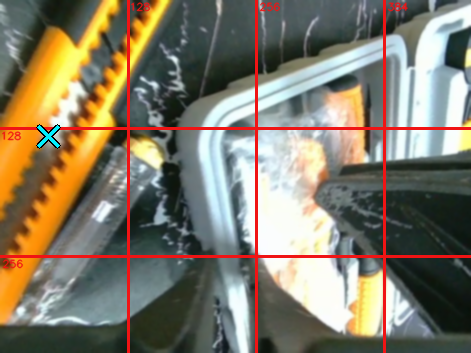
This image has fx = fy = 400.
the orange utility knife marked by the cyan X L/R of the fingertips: left
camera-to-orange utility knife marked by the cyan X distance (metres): 0.103
